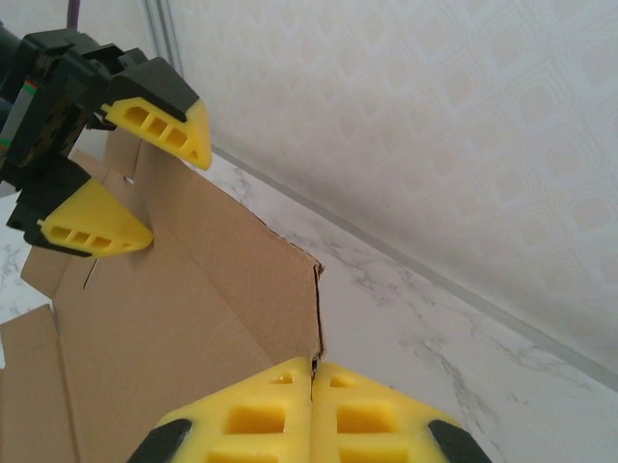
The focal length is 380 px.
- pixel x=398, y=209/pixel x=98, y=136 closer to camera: pixel x=398, y=209
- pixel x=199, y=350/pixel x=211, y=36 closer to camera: pixel x=199, y=350
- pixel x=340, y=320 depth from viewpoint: 0.37 m
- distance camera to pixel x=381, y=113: 0.40 m
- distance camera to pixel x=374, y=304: 0.38 m
